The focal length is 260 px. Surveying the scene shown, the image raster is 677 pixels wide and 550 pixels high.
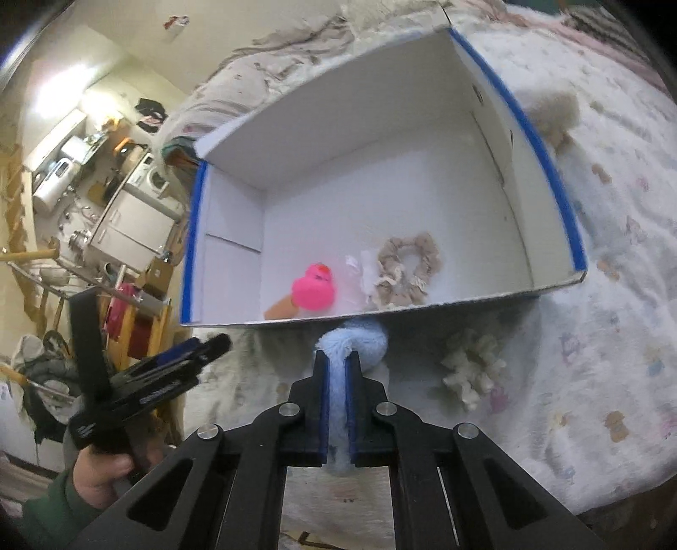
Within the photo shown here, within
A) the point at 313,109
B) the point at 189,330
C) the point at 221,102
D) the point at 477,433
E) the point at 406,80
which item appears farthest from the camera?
the point at 189,330

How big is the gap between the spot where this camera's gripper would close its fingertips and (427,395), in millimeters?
112

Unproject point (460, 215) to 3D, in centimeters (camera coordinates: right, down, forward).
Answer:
(11.8, -7.5, 22.3)

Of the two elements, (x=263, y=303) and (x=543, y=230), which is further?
(x=263, y=303)

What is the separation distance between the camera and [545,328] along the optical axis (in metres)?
0.159

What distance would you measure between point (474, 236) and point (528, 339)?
0.345 feet

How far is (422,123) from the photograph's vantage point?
0.247 m

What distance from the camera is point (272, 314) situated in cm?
32.3

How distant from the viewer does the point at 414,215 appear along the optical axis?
24.8cm

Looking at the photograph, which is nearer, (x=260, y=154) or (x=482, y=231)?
(x=482, y=231)

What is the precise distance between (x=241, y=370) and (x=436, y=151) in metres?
0.361

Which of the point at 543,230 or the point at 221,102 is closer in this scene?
the point at 543,230

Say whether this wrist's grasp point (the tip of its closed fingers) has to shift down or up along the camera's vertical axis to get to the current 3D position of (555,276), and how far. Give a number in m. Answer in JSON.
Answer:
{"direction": "up", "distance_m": 0.047}

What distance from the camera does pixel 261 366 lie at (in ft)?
1.003

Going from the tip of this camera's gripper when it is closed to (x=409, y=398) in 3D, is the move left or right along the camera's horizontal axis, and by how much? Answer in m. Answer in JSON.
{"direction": "right", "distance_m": 0.061}

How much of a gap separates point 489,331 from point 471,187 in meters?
0.140

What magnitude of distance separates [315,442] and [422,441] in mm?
32

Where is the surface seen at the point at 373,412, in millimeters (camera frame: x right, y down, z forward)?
(12, 39, 78)

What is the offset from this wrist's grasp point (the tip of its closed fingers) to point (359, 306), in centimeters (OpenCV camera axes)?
(2.2, -2.3, 13.2)

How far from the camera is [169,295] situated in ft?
5.972

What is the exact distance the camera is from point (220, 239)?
0.995 ft

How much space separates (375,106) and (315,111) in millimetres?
66

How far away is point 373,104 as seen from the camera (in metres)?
0.225

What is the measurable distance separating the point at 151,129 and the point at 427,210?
3476mm

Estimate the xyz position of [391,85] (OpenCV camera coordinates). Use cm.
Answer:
(5.5, -21.1, 19.7)

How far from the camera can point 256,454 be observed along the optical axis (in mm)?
58

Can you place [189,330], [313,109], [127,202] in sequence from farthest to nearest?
1. [127,202]
2. [189,330]
3. [313,109]
